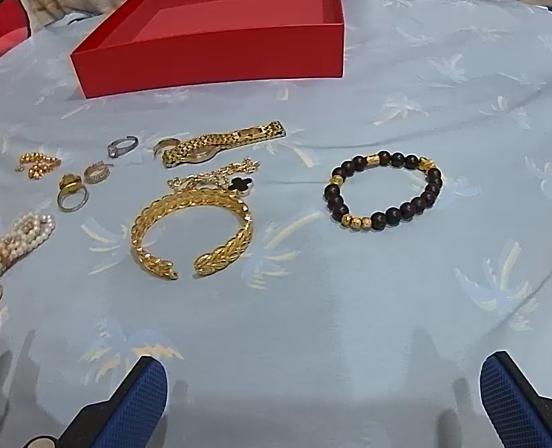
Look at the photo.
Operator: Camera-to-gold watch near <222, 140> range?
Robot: Approximately 26.0 cm
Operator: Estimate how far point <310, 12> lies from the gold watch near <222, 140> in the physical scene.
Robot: Approximately 27.1 cm
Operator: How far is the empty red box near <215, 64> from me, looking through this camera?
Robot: Approximately 32.6 cm
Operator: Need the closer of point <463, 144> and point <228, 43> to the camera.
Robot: Point <463, 144>
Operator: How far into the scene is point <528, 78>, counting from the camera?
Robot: Approximately 33.4 cm
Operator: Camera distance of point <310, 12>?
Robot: Approximately 43.7 cm
